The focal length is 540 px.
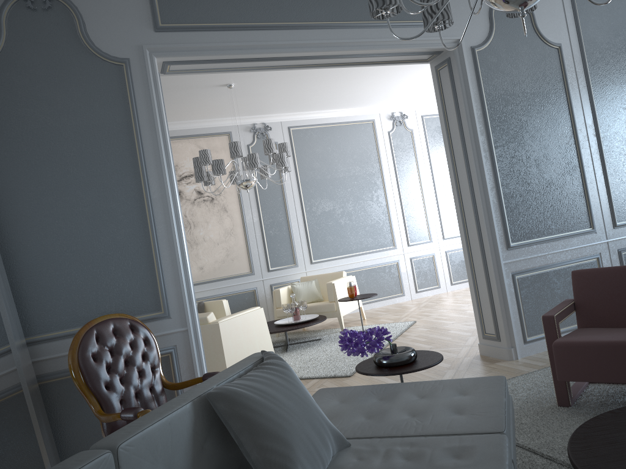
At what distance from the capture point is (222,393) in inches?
54.0

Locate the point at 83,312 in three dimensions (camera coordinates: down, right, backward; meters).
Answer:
(0.45, -1.18, -2.80)

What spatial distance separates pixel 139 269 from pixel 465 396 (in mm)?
1796

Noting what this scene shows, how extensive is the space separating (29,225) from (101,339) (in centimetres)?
73

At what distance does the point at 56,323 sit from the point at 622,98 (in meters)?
4.28

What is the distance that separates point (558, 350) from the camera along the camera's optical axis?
254cm

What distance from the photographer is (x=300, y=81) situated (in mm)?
5814

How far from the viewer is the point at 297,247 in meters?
7.06

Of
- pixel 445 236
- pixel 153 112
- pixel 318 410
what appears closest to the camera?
pixel 318 410

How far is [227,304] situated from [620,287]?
4178mm

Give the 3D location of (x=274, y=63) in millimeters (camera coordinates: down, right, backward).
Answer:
(-1036, -245, -3478)

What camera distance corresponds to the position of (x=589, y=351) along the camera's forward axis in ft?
8.05

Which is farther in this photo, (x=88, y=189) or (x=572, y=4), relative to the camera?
(x=572, y=4)

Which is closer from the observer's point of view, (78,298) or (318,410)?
(318,410)

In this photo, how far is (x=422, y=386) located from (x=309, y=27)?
227cm

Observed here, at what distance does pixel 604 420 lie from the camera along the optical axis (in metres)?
1.87

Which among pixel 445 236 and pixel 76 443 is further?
pixel 445 236

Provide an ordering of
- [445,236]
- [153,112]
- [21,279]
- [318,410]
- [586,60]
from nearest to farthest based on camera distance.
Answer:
[318,410] < [21,279] < [153,112] < [586,60] < [445,236]

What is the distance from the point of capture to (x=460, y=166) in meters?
3.88

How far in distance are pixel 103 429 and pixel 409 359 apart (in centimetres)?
141

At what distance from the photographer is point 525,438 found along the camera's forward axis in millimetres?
2373

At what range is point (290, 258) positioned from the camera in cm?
701

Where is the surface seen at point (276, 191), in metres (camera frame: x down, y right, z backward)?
(-0.44, -0.47, -7.03)
